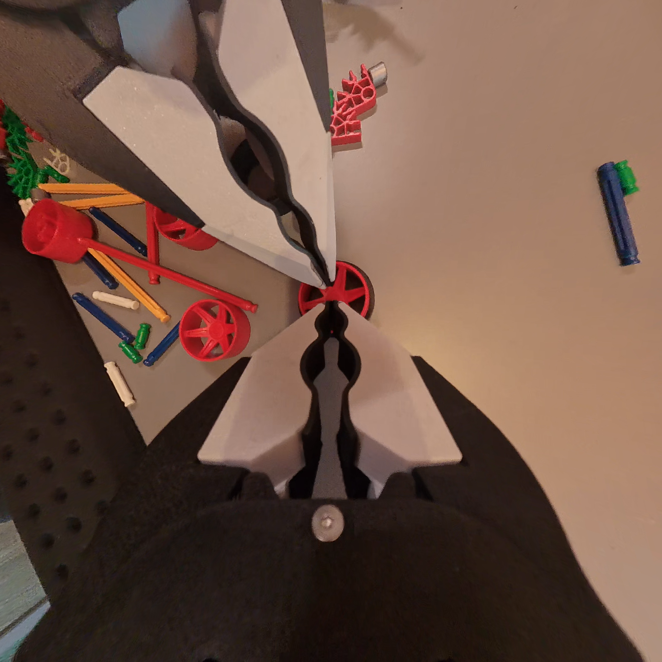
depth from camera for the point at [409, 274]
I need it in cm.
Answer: About 16.6 centimeters.
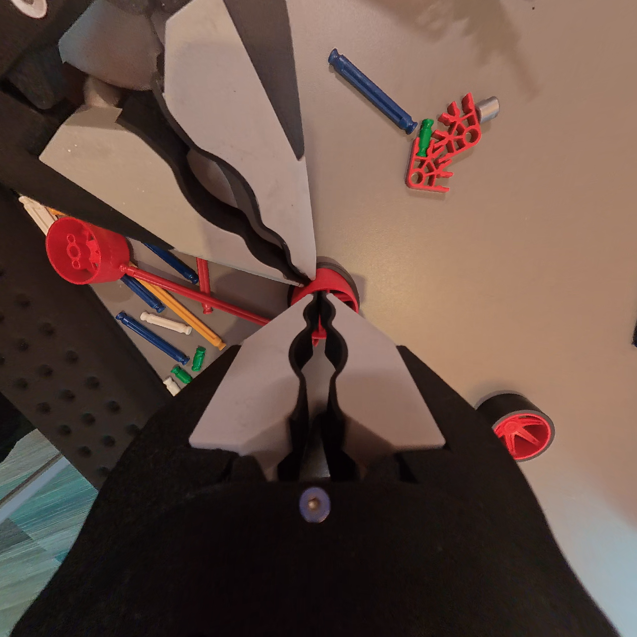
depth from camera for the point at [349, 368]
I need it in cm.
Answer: About 8.5 centimeters.
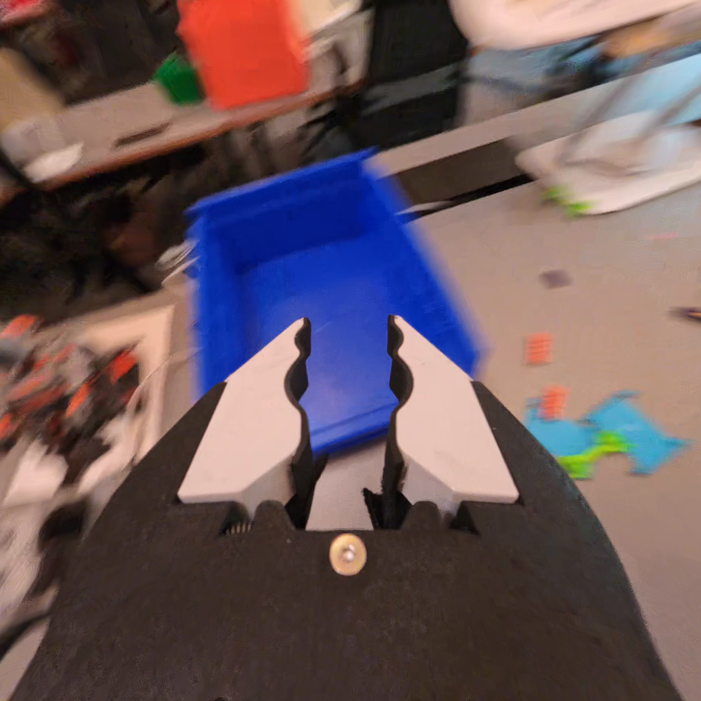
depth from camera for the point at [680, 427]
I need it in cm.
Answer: About 26.8 centimeters.
